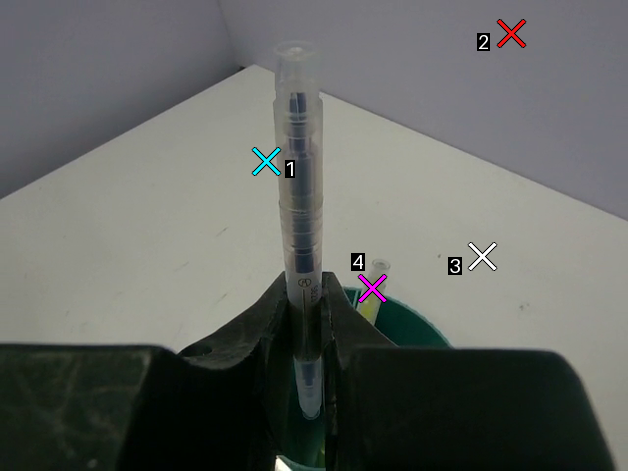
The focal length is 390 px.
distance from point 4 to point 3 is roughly 0.222 meters
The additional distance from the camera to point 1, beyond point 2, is 0.155 meters.
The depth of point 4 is 0.170 meters.
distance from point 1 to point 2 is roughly 0.297 meters
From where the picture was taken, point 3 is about 0.353 meters away.
